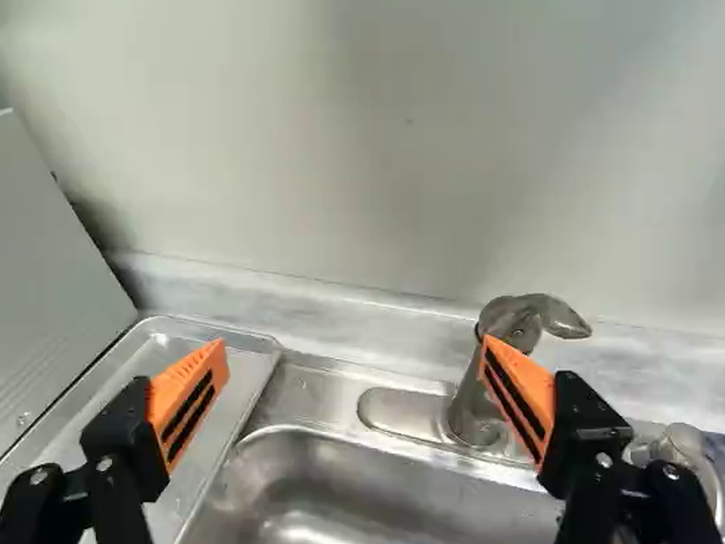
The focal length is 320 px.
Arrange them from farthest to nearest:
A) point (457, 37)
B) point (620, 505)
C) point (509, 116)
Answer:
1. point (509, 116)
2. point (457, 37)
3. point (620, 505)

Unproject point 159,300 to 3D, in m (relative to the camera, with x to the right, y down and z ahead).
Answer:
(-0.317, 0.045, 0.491)

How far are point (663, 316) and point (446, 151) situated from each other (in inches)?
11.81

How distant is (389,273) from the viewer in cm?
39.6

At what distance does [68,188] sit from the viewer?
430 mm

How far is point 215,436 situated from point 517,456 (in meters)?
0.34

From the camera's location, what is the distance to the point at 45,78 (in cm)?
33.2

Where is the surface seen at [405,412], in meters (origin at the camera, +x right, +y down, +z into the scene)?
(0.051, 0.168, 0.384)

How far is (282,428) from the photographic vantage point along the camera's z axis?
377 mm

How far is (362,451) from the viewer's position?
14.43 inches

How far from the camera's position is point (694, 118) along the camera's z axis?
0.24 metres

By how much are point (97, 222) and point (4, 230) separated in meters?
0.17

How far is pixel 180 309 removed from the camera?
1.617 ft

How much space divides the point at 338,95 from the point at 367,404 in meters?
0.34

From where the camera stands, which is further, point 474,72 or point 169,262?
point 169,262

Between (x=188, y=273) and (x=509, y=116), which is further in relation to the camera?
(x=188, y=273)

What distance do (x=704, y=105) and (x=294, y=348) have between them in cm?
48.0

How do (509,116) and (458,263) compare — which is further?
(458,263)

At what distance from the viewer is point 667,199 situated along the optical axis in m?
0.28

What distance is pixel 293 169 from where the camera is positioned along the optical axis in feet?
1.11

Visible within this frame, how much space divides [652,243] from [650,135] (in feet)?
0.35

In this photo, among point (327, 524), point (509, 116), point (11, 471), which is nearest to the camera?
point (509, 116)

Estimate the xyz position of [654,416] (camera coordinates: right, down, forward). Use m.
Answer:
(0.349, 0.173, 0.388)
